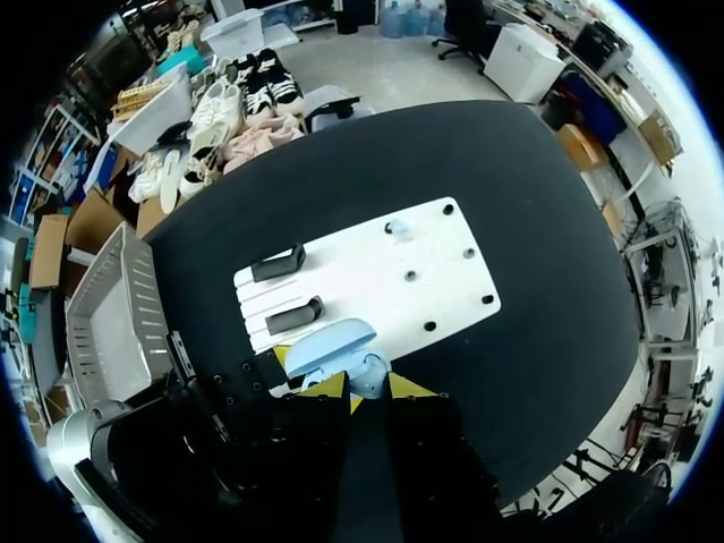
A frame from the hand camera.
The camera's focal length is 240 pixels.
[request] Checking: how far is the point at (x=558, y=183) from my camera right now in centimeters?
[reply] 31.2
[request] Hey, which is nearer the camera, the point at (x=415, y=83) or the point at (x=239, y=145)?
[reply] point at (x=239, y=145)
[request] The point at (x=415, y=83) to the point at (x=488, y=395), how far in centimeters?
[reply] 198.8
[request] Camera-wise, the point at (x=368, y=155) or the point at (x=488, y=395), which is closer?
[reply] point at (x=488, y=395)
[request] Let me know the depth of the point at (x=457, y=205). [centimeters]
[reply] 28.9
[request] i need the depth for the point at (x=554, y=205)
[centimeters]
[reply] 30.0
